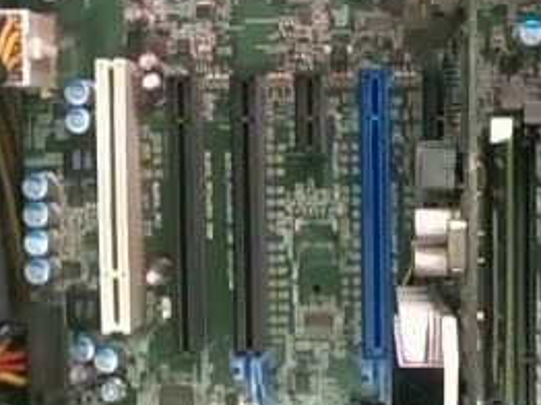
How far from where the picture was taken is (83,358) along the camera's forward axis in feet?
0.901

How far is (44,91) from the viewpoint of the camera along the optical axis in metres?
0.274

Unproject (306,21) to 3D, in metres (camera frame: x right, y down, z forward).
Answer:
(0.012, -0.059, 0.264)

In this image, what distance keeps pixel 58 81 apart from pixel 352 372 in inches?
5.33

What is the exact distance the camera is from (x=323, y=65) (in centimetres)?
26.5

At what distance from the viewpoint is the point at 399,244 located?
0.866ft

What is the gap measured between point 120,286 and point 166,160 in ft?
0.140

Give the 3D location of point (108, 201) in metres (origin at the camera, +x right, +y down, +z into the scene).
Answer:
(-0.050, -0.001, 0.264)

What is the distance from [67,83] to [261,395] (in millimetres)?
120

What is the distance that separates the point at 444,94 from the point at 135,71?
0.326 ft

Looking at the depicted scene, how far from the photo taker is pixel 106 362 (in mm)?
274

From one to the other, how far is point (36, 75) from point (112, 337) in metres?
0.087

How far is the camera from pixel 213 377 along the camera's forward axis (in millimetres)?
275

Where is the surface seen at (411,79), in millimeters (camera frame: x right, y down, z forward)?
(46, -40, 261)

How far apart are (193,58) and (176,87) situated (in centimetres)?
1.4

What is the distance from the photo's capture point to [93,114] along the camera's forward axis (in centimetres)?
27.3

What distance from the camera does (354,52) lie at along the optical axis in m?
0.263

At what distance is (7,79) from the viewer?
0.253 m
